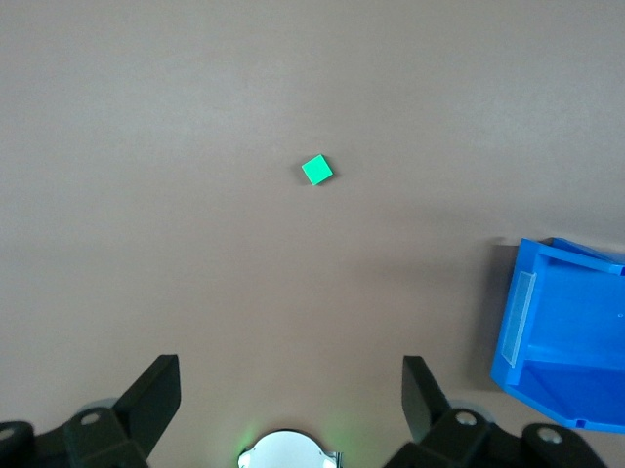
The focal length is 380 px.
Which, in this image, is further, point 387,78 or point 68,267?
point 68,267

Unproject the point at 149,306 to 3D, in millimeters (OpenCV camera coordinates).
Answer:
(-290, 120, 660)

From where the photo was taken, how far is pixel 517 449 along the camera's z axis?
0.10m

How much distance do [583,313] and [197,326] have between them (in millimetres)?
660

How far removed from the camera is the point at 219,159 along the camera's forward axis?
0.60 meters

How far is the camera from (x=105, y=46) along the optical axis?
0.57 m

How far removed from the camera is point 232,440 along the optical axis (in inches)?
27.82

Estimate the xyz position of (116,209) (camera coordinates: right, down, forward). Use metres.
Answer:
(-0.330, -0.048, 0.625)

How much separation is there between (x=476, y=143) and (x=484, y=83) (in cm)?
8.9

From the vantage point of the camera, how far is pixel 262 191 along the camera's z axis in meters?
0.61

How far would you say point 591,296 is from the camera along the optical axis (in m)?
0.63

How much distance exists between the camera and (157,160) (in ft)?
1.99

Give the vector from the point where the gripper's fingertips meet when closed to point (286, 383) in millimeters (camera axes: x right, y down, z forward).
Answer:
(-42, 200, 514)

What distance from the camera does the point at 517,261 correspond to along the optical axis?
61.1 cm

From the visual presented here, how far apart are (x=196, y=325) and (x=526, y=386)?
55.4 centimetres

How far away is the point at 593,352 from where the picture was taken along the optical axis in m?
0.64

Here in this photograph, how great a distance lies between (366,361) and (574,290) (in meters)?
0.37

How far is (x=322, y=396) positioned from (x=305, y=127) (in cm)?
46.8

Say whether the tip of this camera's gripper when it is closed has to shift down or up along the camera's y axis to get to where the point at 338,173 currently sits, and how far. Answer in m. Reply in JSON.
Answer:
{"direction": "up", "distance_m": 0.166}

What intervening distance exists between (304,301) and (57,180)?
1.494ft

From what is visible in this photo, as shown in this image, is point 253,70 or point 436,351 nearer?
point 253,70

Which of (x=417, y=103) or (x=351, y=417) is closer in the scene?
(x=417, y=103)

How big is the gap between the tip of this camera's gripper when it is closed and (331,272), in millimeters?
470

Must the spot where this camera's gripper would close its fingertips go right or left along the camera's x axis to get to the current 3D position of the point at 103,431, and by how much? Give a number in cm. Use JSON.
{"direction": "left", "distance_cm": 4.6}

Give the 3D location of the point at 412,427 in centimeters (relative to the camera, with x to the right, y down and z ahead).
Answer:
(3.5, 6.8, 13.4)
